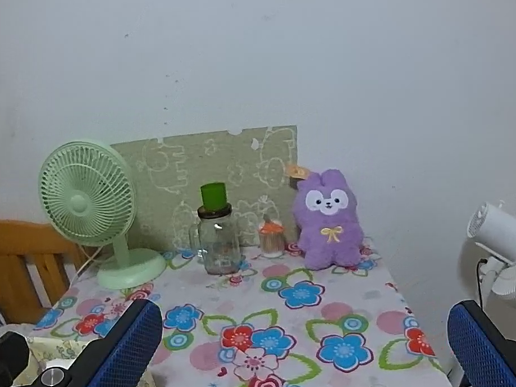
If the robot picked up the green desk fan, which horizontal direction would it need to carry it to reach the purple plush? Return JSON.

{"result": "right"}

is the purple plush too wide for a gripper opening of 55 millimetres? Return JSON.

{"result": true}

